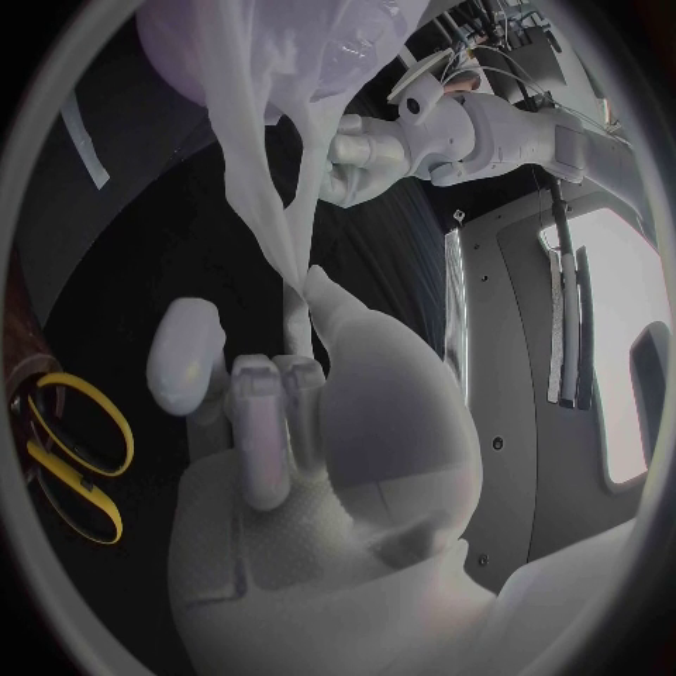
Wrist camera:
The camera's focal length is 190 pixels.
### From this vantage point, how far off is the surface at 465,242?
1.86m

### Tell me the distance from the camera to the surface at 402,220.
1.29m

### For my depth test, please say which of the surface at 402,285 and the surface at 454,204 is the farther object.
The surface at 454,204

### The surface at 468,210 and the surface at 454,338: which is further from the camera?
The surface at 468,210

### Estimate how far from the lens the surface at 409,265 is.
1.23m

